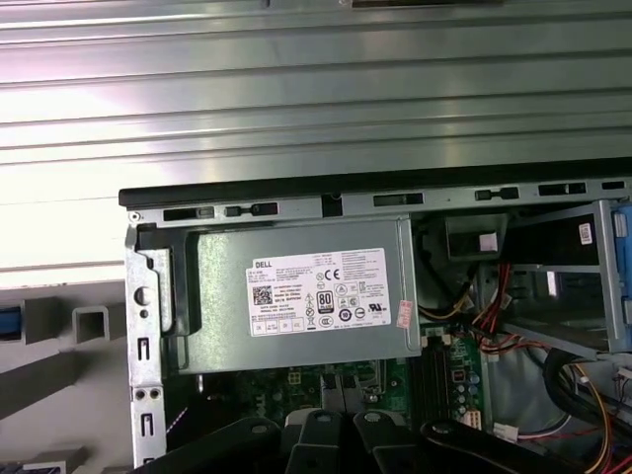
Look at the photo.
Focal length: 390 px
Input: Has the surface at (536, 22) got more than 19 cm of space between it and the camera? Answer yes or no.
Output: Yes
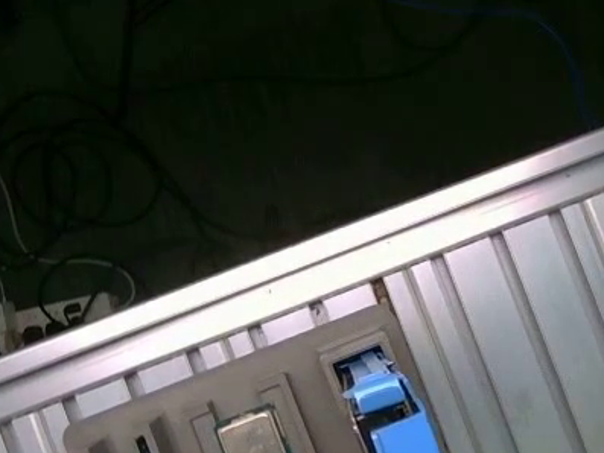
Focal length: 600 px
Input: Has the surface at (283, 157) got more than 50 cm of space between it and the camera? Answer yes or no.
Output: Yes
